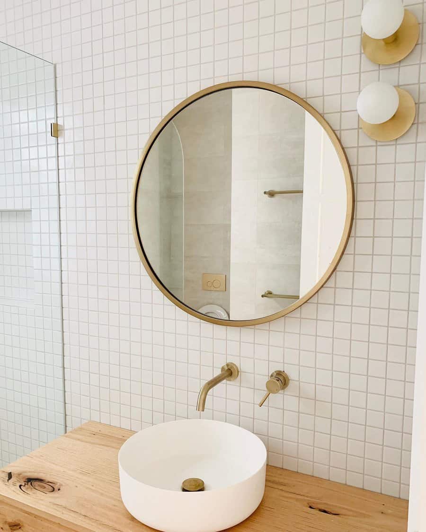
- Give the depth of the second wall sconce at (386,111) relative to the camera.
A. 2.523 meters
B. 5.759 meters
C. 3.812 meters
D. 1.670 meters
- D. 1.670 meters
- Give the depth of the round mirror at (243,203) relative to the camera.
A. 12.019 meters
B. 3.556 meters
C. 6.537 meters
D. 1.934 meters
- D. 1.934 meters
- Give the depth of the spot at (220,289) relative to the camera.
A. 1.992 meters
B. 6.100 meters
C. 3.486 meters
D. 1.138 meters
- A. 1.992 meters
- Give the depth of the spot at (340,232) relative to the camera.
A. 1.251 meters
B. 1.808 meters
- B. 1.808 meters
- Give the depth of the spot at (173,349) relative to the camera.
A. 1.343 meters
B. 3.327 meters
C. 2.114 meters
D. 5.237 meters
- C. 2.114 meters
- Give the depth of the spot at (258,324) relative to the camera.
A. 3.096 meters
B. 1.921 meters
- B. 1.921 meters
